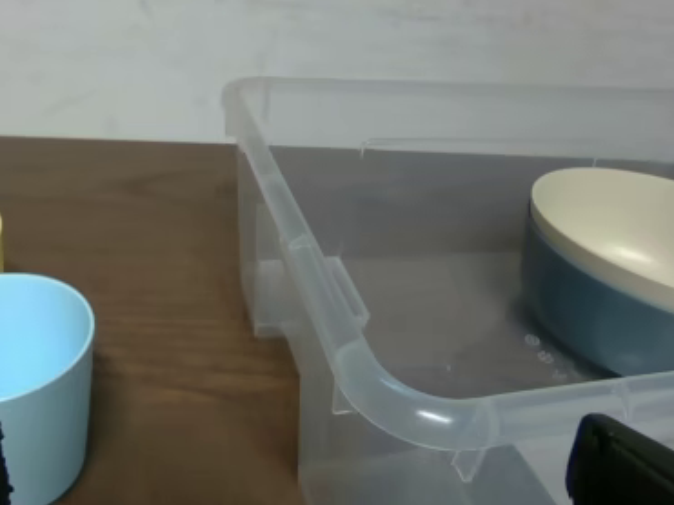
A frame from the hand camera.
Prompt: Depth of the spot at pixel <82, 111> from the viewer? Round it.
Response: 55 cm.

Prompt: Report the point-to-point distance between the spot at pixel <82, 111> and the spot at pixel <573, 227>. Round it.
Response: 45 cm.

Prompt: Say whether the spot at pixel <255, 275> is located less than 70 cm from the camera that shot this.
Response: Yes.

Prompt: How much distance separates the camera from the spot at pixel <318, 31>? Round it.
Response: 56 cm.

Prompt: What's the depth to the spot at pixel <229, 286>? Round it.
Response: 40 cm.

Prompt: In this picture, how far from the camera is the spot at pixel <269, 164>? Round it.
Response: 26 cm.

